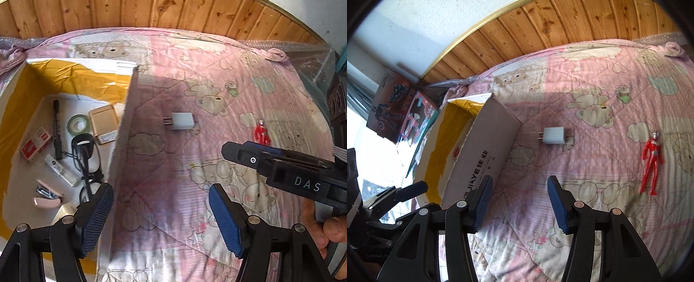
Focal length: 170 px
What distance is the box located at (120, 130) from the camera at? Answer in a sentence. In camera coordinates, the box located at (120, 130) has a depth of 7.7 inches.
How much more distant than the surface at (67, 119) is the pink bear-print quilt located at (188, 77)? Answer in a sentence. Taking the surface at (67, 119) as the reference, the pink bear-print quilt located at (188, 77) is farther away by 4.6 inches.
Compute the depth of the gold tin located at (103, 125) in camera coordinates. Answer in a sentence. In this image, the depth of the gold tin located at (103, 125) is roughly 10.4 inches.
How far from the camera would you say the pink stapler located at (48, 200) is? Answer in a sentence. Along the camera's viewing axis, the pink stapler located at (48, 200) is 8.3 inches out.
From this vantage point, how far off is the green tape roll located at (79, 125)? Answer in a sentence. The picture puts the green tape roll located at (79, 125) at a depth of 11.7 inches.
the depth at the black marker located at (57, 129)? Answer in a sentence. The black marker located at (57, 129) sits 10.8 inches from the camera.
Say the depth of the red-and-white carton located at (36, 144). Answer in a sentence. From the lens, the red-and-white carton located at (36, 144) is about 9.7 inches away.
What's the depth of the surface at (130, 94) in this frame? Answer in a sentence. From the viewpoint of this photo, the surface at (130, 94) is 8.9 inches away.
